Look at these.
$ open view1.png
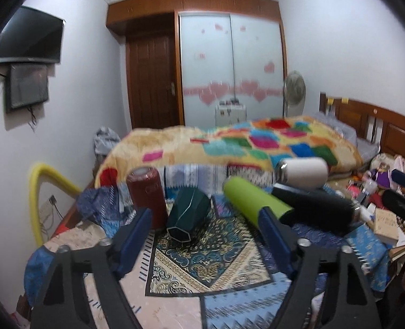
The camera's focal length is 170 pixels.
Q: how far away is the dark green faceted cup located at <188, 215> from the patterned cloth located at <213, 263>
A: Somewhere around 9.1 cm.
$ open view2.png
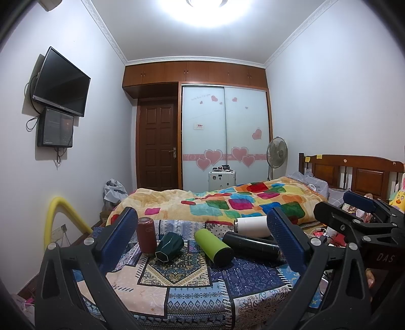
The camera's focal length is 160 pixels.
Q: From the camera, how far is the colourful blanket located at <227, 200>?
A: Its depth is about 104.4 cm.
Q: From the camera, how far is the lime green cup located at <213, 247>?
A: Somewhere near 38.9 cm.
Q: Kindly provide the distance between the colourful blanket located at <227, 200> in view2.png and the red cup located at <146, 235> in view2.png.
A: 72.5 cm
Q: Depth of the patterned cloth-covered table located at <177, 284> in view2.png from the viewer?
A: I'd say 29.3 cm.
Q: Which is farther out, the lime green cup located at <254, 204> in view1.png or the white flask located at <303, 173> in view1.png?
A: It's the white flask.
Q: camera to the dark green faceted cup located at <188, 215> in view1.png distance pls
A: 26.7 cm from the camera.
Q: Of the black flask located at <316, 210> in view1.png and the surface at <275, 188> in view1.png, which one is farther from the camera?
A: It's the surface at <275, 188> in view1.png.
